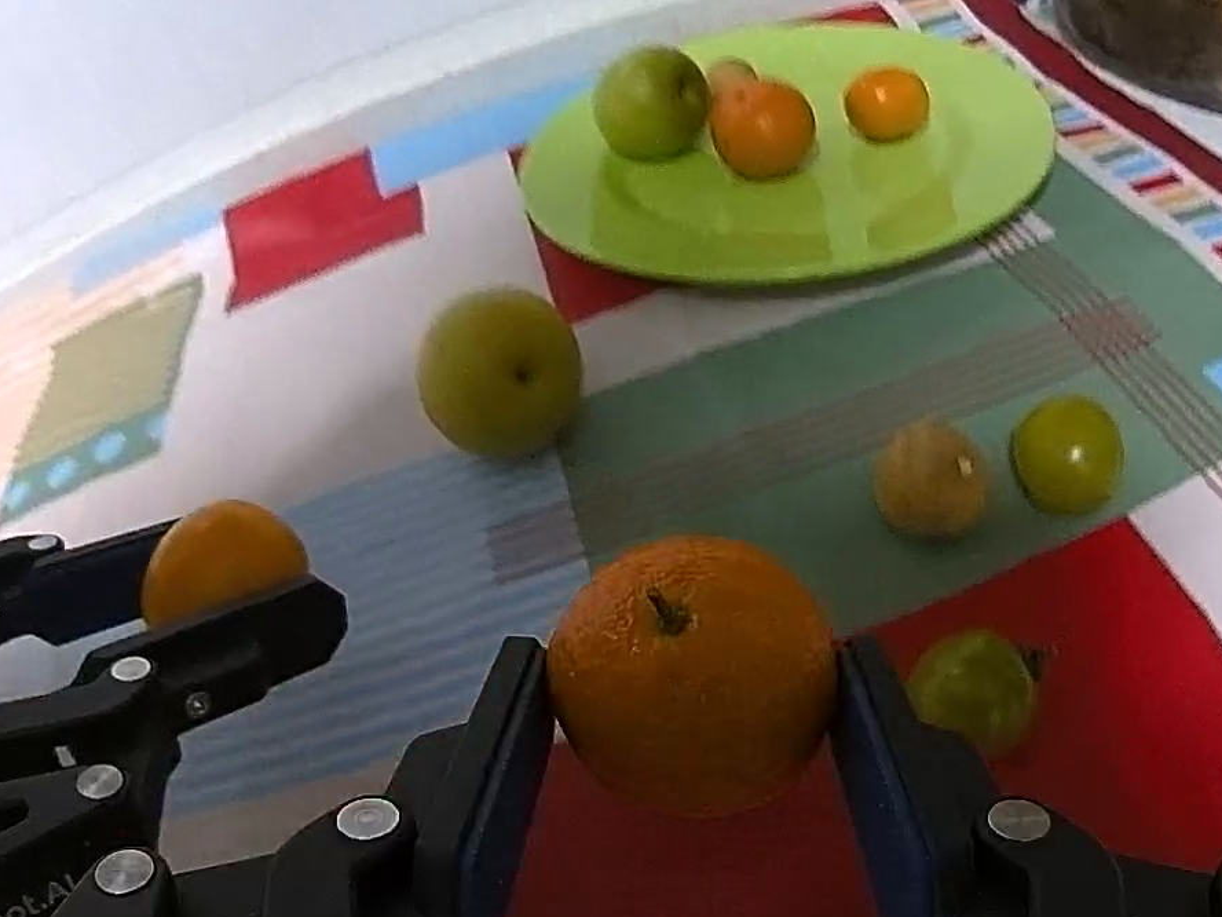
Prompt: Someone faces the lens and wants the large yellow-green apple located at <500, 371>. Starting from the small green fruit located at <973, 693>, which way should they reach, their right or left?
Response: right

Prompt: If a scanner read the photo column by column starting from the right, which would it reach first: the large yellow-green apple located at <500, 371> or the small green fruit located at <973, 693>?
Response: the small green fruit

Prompt: A laser rangefinder at the camera fires one pulse that strikes both the green apple located at <651, 103> and the tan fruit located at <932, 479>. Does the reflection off the green apple located at <651, 103> come back later?
Response: yes

Prompt: After applying np.flipud to the image, which would appear lower, the tan fruit located at <932, 479> or the small green fruit located at <973, 693>?
Response: the tan fruit

Prompt: In a top-to-bottom list of what's in the photo, would the green apple located at <651, 103> be placed after the large yellow-green apple located at <500, 371>?
Response: no

